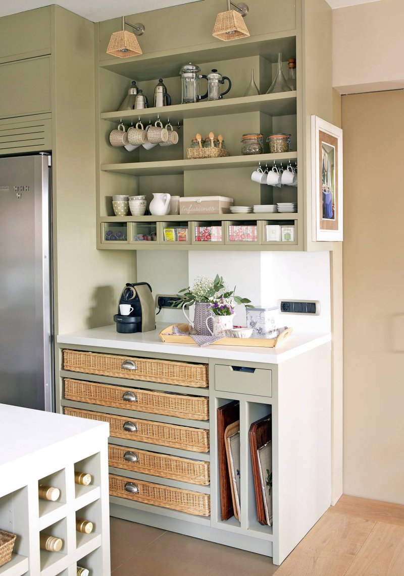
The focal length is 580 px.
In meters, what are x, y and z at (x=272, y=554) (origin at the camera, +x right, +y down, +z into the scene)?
(0.31, 1.18, 2.56)

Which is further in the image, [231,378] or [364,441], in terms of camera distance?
[364,441]

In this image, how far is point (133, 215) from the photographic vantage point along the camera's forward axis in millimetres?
3281

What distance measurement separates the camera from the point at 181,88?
3285mm

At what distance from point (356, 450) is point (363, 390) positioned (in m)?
0.34

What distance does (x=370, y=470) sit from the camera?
320cm

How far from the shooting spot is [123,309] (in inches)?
123

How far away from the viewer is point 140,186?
11.9ft

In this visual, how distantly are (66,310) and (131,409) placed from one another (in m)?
0.65

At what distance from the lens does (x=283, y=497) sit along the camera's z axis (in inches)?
99.7

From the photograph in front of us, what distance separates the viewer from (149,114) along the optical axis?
3150 mm

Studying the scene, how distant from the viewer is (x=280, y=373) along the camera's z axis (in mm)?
2479

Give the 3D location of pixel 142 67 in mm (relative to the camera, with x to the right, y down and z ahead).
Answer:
(-331, -1234, 3230)

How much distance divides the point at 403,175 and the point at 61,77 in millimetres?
1865

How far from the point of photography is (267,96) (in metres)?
2.79

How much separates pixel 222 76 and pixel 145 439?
6.26 ft

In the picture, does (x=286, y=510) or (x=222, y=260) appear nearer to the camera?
(x=286, y=510)

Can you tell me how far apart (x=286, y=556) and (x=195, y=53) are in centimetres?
248

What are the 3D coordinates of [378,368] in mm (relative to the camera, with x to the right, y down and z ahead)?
(963, 442, 3158)

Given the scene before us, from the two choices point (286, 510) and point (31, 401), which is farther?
point (31, 401)

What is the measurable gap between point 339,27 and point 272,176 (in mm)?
880
